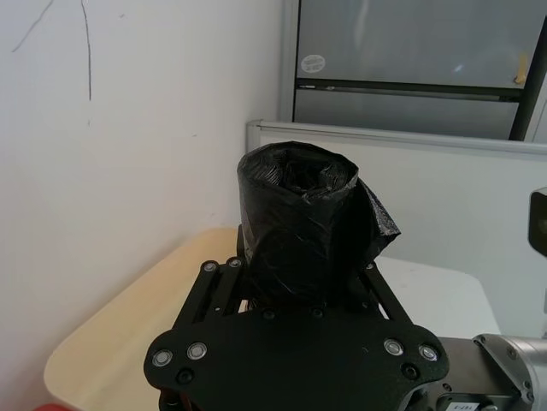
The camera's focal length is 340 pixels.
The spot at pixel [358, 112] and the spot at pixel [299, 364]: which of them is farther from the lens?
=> The spot at pixel [358, 112] sits farther back.
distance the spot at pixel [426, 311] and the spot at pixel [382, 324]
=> Around 19 inches.
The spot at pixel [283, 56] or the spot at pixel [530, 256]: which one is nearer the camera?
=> Pretty sure it's the spot at pixel [530, 256].
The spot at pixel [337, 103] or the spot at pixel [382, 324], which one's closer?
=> The spot at pixel [382, 324], I think.
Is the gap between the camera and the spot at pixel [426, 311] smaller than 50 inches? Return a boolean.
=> true
